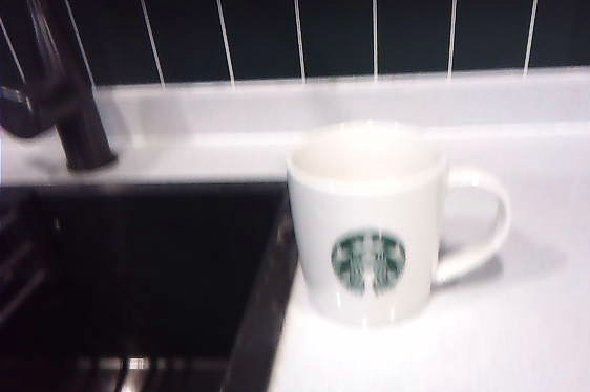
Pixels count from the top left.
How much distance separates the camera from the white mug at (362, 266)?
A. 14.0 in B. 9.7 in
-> B
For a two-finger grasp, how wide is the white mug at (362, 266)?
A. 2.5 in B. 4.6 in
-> B
